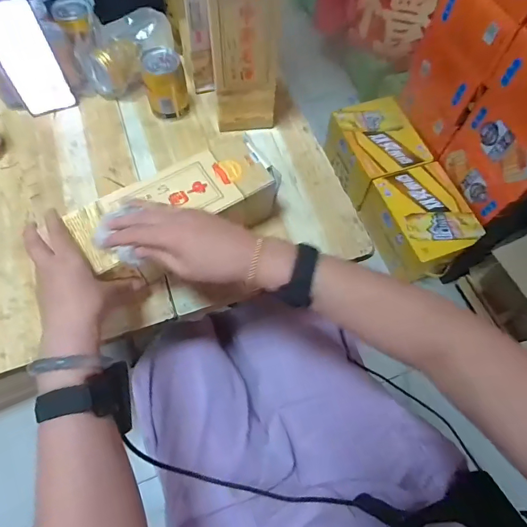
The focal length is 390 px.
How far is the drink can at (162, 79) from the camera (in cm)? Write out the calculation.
Opposite edges: (155, 47), (175, 118)
Actual size ≈ 11.7 cm
Size in pixels = √((175 - 155)² + (118 - 47)²) = 74 px
Depth = focal length · actual size / size in pixels = 390 · 11.7 / 74 = 61.7 cm
